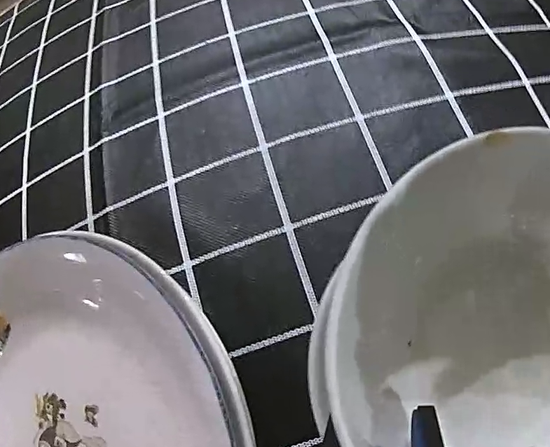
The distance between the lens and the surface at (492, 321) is 5.1 inches.
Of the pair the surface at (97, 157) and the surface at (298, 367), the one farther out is the surface at (97, 157).
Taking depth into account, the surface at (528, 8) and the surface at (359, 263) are 10.4 inches apart.
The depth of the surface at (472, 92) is 8.5 inches.
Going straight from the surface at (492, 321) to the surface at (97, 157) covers 8.9 inches.
